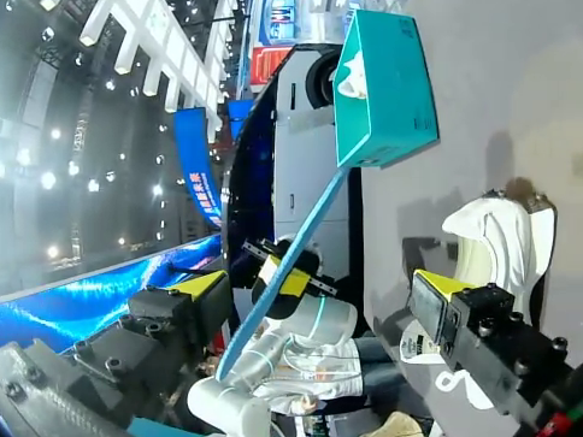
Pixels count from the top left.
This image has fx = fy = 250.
quick q: the sneaker at column 496, row 246 under 0.38 m from the cam?
(A) Yes
(B) No
Answer: A
Tell which is farther away: the spot at pixel column 453, row 166 or the spot at pixel column 239, row 74.
(A) the spot at pixel column 453, row 166
(B) the spot at pixel column 239, row 74
Answer: B
What distance separates the spot at pixel column 292, row 29 from the camera?
(A) 3.42 m
(B) 5.42 m
Answer: B
Would the spot at pixel column 239, row 206 be more than 2.2 m from the camera in this shot?
(A) Yes
(B) No
Answer: A
Does the spot at pixel column 231, row 13 lie farther from the camera than the spot at pixel column 348, row 293?
(A) Yes
(B) No
Answer: A
how far away is the spot at pixel column 508, row 31 from the camera in this shot
(A) 0.16 m
(B) 0.03 m
(C) 0.05 m
(D) 0.09 m
Answer: A
